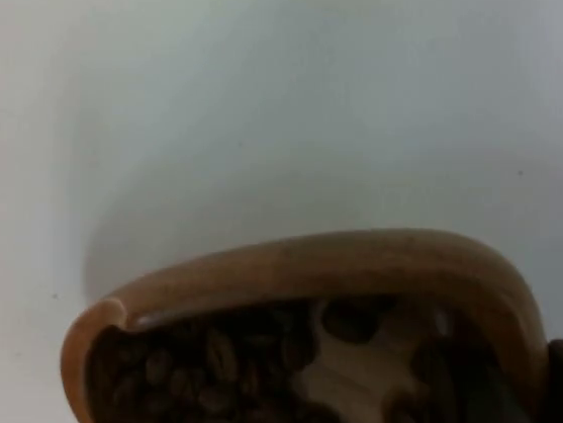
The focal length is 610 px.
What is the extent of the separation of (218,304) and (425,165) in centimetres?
5.9

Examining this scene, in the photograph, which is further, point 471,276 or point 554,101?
point 554,101

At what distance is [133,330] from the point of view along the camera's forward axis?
118mm

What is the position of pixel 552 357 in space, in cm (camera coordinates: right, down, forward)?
(5.0, 2.7, 11.6)

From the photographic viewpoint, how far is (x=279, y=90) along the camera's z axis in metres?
0.14

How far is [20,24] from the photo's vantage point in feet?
0.45

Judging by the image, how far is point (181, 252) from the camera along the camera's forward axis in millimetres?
146

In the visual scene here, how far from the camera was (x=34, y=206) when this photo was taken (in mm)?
145

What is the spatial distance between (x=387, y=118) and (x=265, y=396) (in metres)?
0.07

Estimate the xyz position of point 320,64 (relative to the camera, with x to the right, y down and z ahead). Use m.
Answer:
(0.009, -0.033, 0.137)

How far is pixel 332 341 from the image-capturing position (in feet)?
0.41

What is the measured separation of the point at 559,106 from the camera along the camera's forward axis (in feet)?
0.45

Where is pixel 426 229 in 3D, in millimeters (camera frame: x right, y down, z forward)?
(33, 4, 143)

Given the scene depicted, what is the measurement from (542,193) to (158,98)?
9.0cm

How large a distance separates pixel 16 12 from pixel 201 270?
0.07 m

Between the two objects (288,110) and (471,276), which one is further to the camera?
(288,110)

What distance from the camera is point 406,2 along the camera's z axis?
0.14m

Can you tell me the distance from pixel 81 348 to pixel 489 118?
100 millimetres

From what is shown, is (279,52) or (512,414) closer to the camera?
(512,414)

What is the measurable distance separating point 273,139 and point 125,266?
1.84 inches

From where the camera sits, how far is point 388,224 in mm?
144
